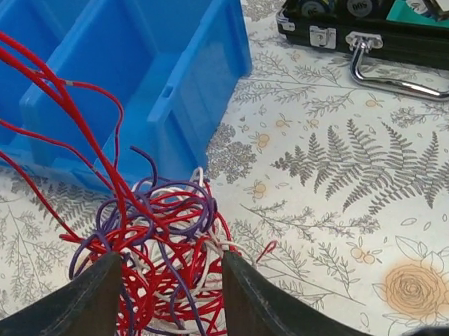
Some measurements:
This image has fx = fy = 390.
[request] For the part of the black case at (428, 46) to be deleted by the crop, which half of the frame should be trimmed off, right or left?
[reply] right
[request] Would turning the camera right reduce the error in centring the blue plastic bin at (155, 35)?
[reply] no
